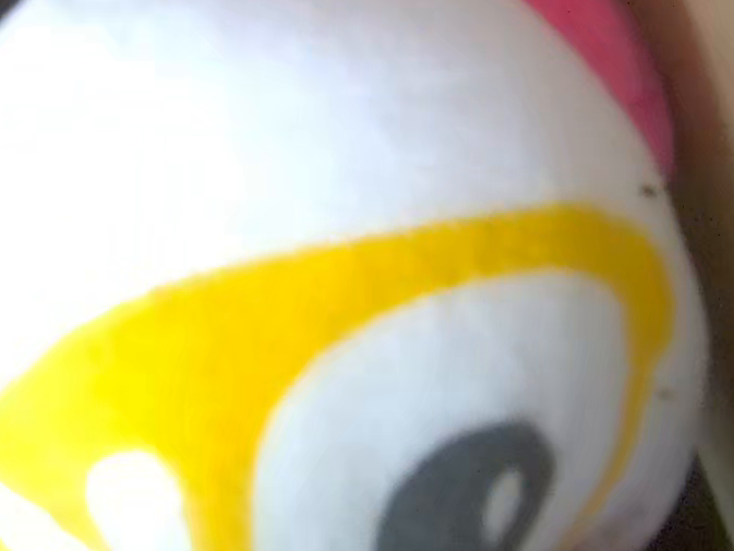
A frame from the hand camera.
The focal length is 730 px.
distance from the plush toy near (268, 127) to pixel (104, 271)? 2.0 cm
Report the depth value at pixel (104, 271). 6.7 cm
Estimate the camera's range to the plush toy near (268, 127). 6.8 cm
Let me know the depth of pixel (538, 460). 7.3 cm
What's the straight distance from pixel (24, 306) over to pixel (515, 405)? 4.7 cm
